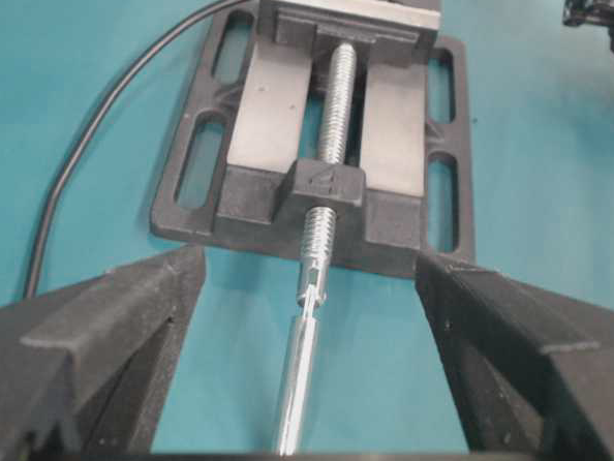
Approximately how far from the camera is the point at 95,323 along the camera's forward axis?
10.1 centimetres

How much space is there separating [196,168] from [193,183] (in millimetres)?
10

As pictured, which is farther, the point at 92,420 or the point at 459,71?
the point at 459,71

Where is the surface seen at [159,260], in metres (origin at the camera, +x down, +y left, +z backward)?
(0.007, 0.032, -0.142)

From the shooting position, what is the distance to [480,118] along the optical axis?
414mm

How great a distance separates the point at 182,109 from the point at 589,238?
0.243 metres

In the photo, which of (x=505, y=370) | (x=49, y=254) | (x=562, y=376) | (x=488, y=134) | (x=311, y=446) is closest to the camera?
(x=562, y=376)

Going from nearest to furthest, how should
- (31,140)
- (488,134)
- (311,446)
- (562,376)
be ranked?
(562,376) < (311,446) < (31,140) < (488,134)

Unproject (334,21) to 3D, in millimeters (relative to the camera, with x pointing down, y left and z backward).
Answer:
(-118, -15, -368)

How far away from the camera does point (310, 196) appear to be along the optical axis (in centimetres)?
29.3

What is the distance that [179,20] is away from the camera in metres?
0.420

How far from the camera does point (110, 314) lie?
0.106m

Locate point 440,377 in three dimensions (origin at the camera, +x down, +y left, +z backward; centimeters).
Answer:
(6.9, -6.3, -31.0)

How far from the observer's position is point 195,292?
6.27 inches

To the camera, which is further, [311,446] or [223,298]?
[223,298]

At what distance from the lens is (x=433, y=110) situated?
414 millimetres

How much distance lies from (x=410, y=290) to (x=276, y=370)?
82 millimetres

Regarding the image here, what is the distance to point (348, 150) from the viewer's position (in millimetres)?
368

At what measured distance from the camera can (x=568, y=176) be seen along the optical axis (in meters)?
0.398

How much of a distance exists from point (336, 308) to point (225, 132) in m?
0.117

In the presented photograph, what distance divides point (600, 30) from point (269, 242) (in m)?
0.329

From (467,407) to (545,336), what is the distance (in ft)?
0.124
